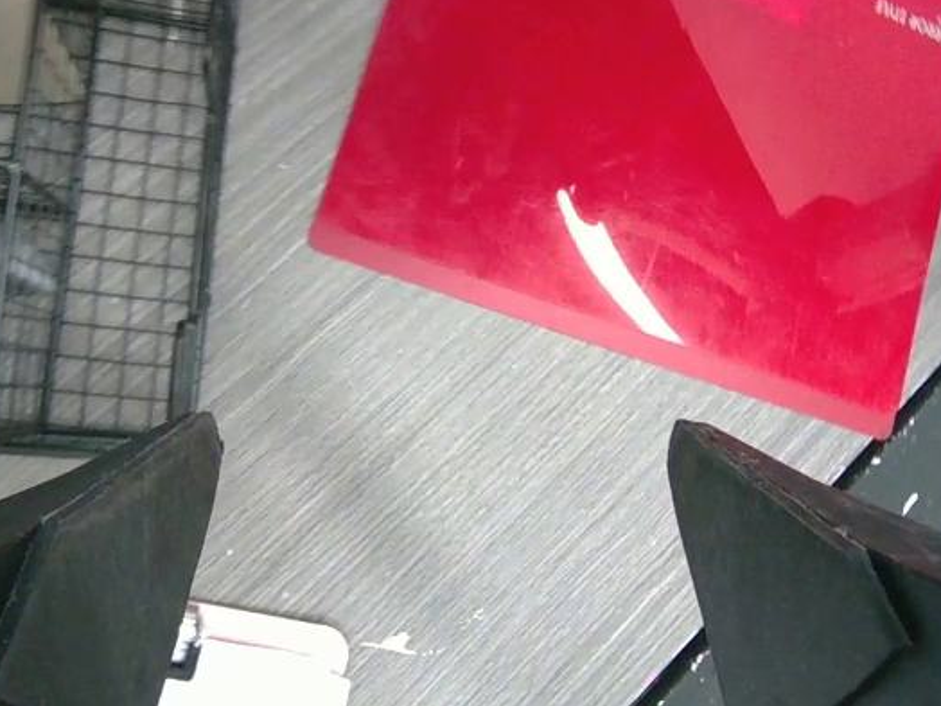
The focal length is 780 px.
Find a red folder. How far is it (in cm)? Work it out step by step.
Position in the image: (647, 153)
Edges: (381, 25), (940, 211)
Span in pixels = sqrt((940 - 381)**2 + (211 - 25)**2) = 589 px
Physical span ~ 31.4 cm
Depth = focal length * physical span / span in pixels = 780 * 31.4 / 589 = 41.6 cm
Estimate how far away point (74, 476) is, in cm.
10.7
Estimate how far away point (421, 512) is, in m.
0.348
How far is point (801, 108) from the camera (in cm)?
40.8
